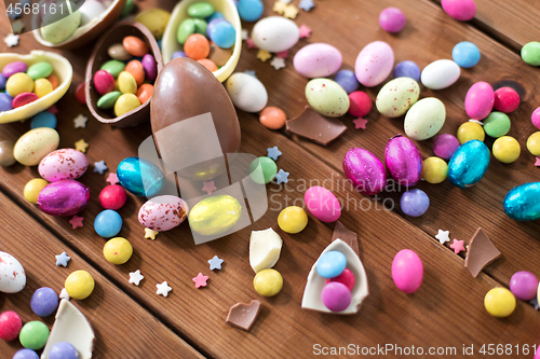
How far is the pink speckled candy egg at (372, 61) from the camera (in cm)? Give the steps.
Opposite edges: (374, 41), (374, 86)
Actual size: about 3.0 cm
Size in the image = 86 - 41 = 45 px
Focal length: about 780 px
Distance from the camera = focal length * actual size / size in the image = 780 * 3.0 / 45 = 52.0 cm
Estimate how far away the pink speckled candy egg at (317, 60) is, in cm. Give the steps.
Opposite edges: (293, 60), (342, 60)
Actual size: about 3.2 cm
Size in the image = 342 - 293 = 49 px
Distance from the camera = focal length * actual size / size in the image = 780 * 3.2 / 49 = 50.9 cm
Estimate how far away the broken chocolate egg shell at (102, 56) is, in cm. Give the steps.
Opposite edges: (123, 20), (123, 127)
Actual size: about 7.0 cm
Size in the image = 127 - 20 = 107 px
Distance from the camera = focal length * actual size / size in the image = 780 * 7.0 / 107 = 51.0 cm
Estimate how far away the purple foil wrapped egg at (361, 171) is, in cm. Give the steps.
Opposite edges: (364, 148), (364, 193)
Actual size: about 2.8 cm
Size in the image = 193 - 148 = 45 px
Distance from the camera = focal length * actual size / size in the image = 780 * 2.8 / 45 = 48.5 cm
